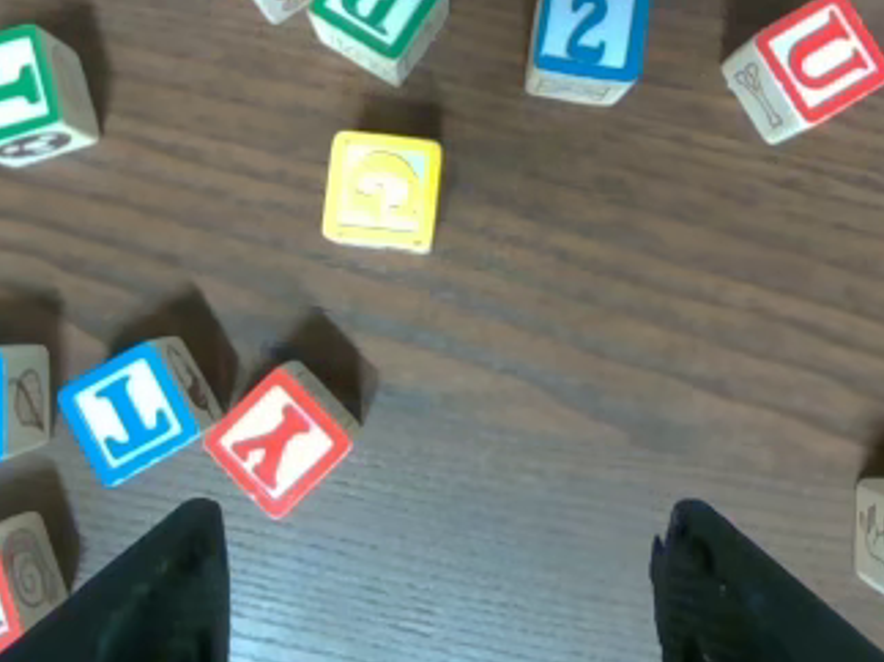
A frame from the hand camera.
(1) Would the yellow cube near (384, 173) go between two walls 1 centimeter apart? Answer yes or no.
Solution: No.
(2) Based on this photo, what's the distance between the yellow cube near (384, 173) and the blue-framed cube near (140, 406)?
Solution: 9.2 centimeters.
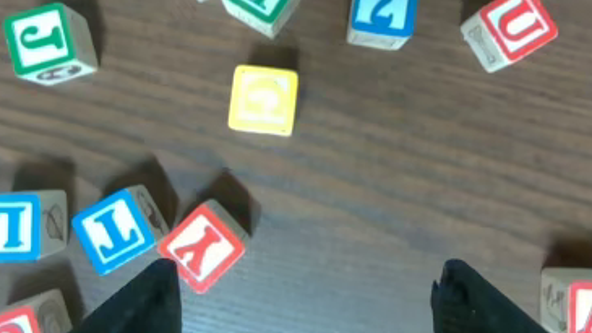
(3) Based on this photo, what's the distance between the blue-lettered block near (385, 0) and the blue-framed cube near (20, 218)?
Solution: 19.9 centimeters.
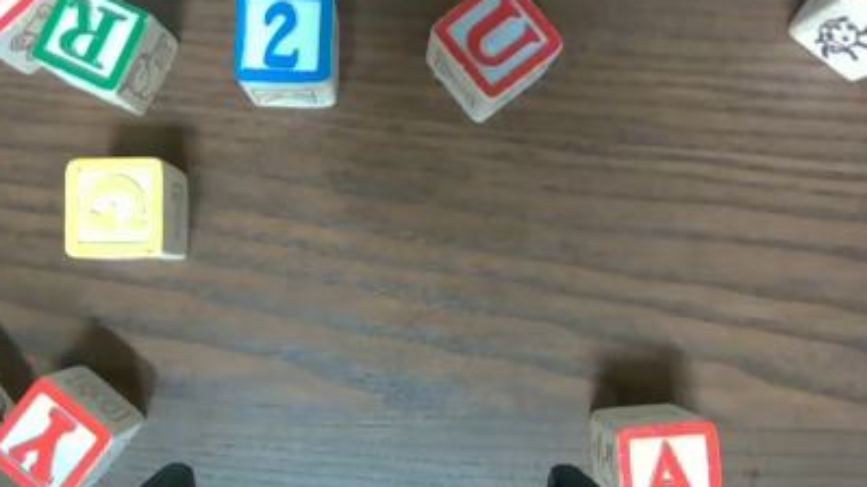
(4) Based on this photo, what's the distance between the blue-lettered block near (285, 16) and the yellow cube near (127, 192)?
Solution: 7.3 centimeters.
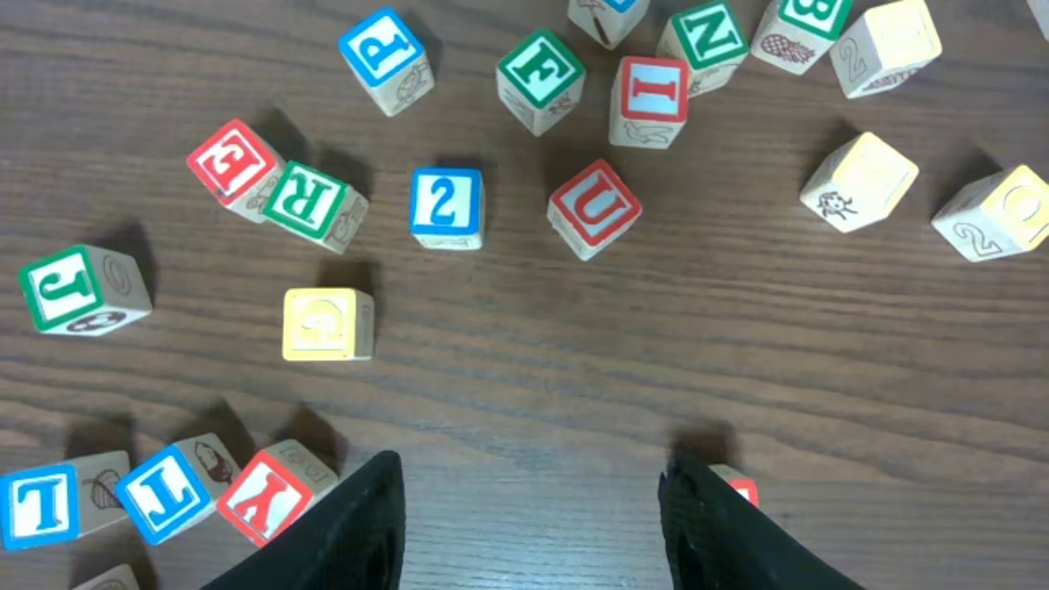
(5) Based on this photo, what's the distance between the yellow cube near (330, 313) and the blue-framed cube near (38, 490)?
Solution: 13.6 centimeters.
